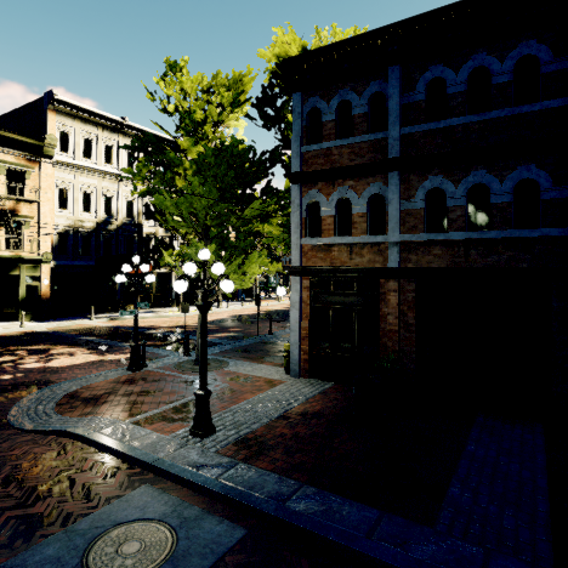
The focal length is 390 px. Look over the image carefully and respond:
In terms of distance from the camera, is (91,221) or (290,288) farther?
(91,221)

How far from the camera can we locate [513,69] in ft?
28.9

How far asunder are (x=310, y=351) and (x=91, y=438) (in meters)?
6.26

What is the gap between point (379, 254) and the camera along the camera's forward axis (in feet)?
34.6

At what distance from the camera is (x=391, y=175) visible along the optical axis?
1012cm

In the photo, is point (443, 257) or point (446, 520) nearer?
point (446, 520)

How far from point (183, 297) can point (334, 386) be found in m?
25.4

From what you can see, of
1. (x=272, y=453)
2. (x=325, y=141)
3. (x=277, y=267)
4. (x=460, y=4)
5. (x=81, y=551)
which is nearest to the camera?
(x=81, y=551)

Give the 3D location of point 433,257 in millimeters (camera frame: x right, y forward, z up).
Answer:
(3798, 9781, 682)

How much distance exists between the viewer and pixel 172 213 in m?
12.8

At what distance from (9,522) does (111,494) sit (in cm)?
126

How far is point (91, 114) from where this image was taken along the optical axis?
2634cm

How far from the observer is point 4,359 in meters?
14.6

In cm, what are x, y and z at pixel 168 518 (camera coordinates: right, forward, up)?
(-158, 549, -320)

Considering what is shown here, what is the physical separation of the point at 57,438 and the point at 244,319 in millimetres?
18608

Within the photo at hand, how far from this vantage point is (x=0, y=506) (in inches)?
227

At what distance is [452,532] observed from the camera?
5047 mm

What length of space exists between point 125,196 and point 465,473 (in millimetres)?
28999

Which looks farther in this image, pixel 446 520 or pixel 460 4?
pixel 460 4

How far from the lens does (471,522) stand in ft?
17.2

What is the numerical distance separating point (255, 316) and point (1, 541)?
77.5 ft

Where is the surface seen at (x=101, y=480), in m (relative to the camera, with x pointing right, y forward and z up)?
(-2.96, 6.49, -3.16)

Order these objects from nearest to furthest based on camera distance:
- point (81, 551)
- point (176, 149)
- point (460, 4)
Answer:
1. point (81, 551)
2. point (460, 4)
3. point (176, 149)
